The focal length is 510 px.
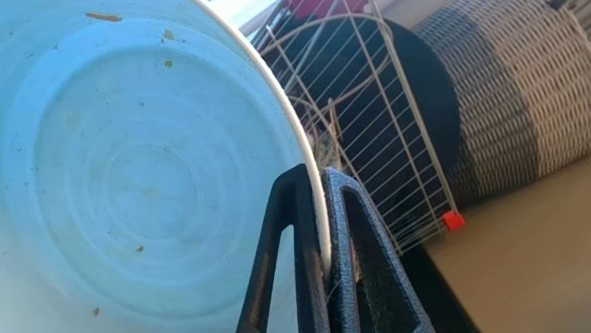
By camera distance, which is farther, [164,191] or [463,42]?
[463,42]

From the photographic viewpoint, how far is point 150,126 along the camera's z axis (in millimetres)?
159

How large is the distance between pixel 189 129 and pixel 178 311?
0.063 meters

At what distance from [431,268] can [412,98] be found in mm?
352

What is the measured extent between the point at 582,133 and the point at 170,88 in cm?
92.7

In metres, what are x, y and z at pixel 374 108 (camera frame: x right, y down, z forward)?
(0.133, -0.097, 0.892)

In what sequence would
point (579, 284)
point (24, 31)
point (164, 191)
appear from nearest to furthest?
point (24, 31) < point (164, 191) < point (579, 284)

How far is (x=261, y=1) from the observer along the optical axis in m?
1.238

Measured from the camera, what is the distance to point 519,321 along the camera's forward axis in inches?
32.18

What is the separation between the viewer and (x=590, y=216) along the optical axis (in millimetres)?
878

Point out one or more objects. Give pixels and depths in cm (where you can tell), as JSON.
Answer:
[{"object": "wire rack", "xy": [370, 96]}, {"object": "dish", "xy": [67, 200], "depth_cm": 16.8}, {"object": "wicker basket", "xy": [528, 72], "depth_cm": 88.3}]

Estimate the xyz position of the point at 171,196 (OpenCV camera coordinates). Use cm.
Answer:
(-4.1, 1.0, 16.6)

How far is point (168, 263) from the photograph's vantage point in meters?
0.172

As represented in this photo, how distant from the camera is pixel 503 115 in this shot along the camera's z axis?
903 mm

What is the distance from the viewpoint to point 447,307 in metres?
0.927

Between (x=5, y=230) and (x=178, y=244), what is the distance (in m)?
0.055

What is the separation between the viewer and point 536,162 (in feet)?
3.108

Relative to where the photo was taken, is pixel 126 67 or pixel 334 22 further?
pixel 334 22
